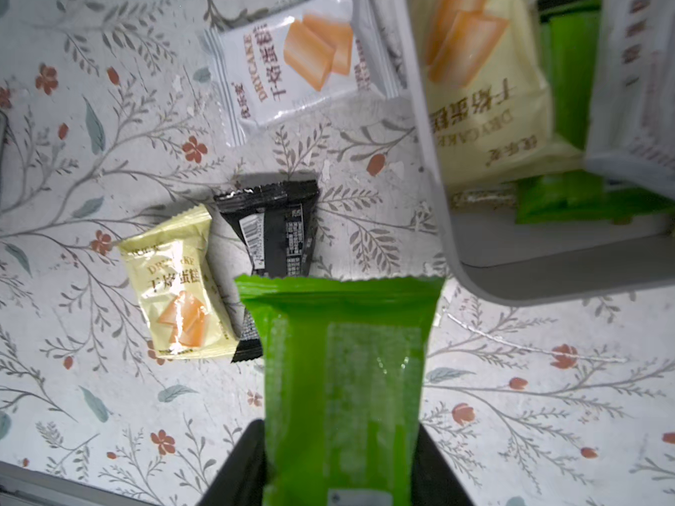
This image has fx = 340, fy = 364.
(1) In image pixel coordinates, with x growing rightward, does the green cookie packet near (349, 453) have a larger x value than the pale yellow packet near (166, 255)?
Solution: yes
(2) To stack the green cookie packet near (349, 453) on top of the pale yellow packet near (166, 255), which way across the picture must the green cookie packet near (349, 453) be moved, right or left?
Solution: left
